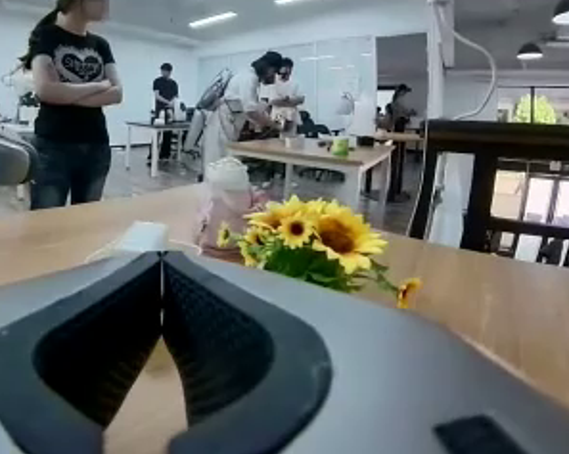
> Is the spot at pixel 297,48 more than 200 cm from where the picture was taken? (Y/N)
Y
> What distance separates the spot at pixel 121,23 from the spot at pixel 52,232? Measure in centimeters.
approx. 549.3 cm
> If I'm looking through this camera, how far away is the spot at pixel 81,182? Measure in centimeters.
approx. 100.1 cm
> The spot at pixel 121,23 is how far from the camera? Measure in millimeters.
approx. 3803 mm
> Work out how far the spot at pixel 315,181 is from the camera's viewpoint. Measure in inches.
approx. 165.7 in
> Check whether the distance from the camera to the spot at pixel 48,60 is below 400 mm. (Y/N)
N
